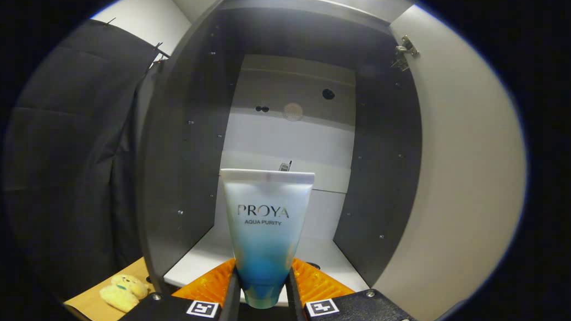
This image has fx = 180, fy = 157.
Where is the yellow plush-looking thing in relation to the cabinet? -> It is next to the cabinet, outside it on the left.
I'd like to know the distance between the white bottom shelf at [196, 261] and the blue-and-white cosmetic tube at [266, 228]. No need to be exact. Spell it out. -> twenty-seven centimetres
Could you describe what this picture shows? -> A gripper with orange parts holds a cosmetic tube in front of an open, mostly empty cabinet with gray side walls, with dark cloth hanging to the left.
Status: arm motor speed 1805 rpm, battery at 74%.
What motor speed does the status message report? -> The reported arm motor speed is 1805 rpm.
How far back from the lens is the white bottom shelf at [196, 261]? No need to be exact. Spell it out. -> twenty-four centimetres
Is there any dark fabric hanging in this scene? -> Yes, dark fabric is hanging on the left side.
